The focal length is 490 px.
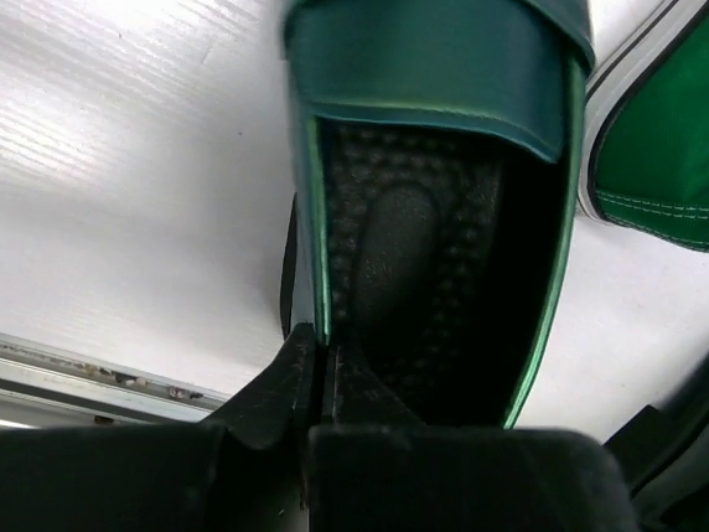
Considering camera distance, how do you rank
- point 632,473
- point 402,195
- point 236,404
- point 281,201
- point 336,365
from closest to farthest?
1. point 236,404
2. point 336,365
3. point 402,195
4. point 281,201
5. point 632,473

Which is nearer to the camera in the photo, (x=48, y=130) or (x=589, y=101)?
(x=48, y=130)

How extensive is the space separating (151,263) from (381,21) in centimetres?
13.4

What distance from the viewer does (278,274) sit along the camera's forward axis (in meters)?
0.21

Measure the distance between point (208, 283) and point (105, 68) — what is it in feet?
0.29

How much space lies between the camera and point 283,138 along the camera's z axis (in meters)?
0.19

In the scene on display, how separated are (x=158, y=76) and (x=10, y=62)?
4.6cm

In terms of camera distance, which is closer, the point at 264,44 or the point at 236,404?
the point at 236,404

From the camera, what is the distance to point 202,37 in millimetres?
172

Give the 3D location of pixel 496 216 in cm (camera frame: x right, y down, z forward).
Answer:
(4.8, -1.7, 16.6)

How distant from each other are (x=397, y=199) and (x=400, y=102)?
5.5 centimetres

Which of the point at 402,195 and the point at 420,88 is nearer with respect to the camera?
the point at 420,88

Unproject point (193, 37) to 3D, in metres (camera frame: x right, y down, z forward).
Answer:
(-0.057, -0.080, 0.171)

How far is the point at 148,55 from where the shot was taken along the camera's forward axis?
169mm

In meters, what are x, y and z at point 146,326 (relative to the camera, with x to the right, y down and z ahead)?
(-0.089, 0.026, 0.205)

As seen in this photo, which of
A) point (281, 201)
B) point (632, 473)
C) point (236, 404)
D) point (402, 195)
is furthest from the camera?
point (632, 473)

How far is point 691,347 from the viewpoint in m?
0.29

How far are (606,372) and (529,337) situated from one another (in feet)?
0.57

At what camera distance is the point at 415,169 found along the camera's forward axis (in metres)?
0.16

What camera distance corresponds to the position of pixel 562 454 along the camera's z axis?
32 millimetres

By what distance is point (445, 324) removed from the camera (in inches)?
6.72

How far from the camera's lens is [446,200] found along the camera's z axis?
0.17m

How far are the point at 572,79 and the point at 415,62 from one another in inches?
1.96
